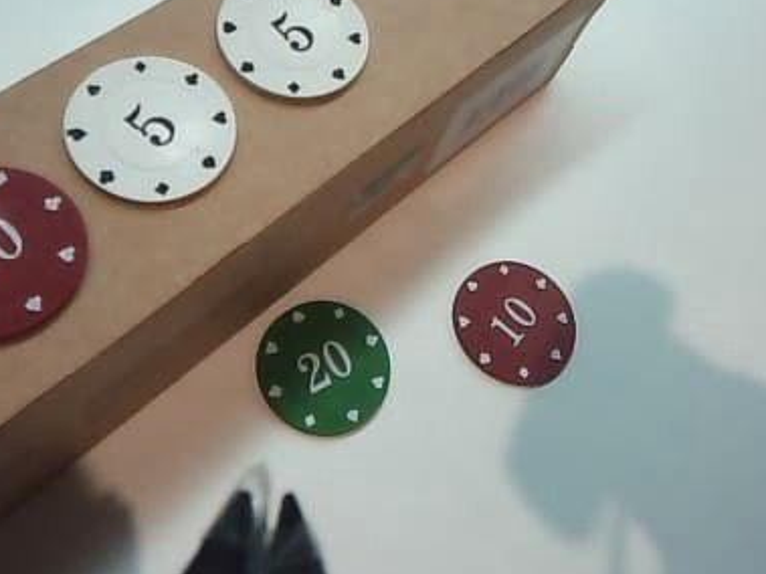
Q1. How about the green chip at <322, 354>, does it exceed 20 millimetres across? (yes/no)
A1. yes

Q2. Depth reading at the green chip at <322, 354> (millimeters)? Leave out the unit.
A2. 263

